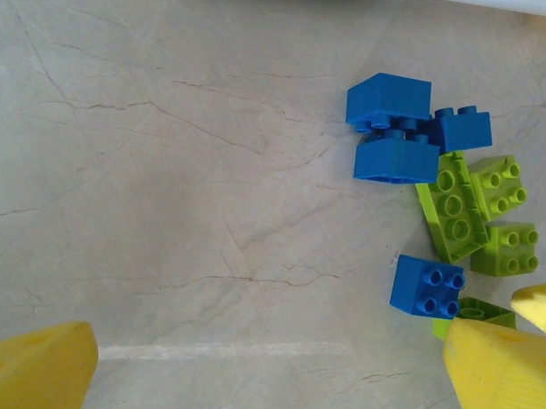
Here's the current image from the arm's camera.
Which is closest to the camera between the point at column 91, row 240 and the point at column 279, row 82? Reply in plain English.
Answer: The point at column 91, row 240.
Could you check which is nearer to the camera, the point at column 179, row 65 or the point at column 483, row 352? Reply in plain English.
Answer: The point at column 483, row 352, it seems.
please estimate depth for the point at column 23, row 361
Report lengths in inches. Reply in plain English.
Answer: I'd say 2.6 inches.
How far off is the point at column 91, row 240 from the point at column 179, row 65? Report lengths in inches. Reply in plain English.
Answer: About 3.7 inches.
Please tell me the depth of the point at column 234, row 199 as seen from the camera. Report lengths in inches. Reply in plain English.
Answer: About 7.1 inches from the camera.
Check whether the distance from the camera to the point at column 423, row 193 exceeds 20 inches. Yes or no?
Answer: No
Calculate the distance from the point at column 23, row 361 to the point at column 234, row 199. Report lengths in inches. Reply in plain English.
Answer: My estimate is 4.8 inches.
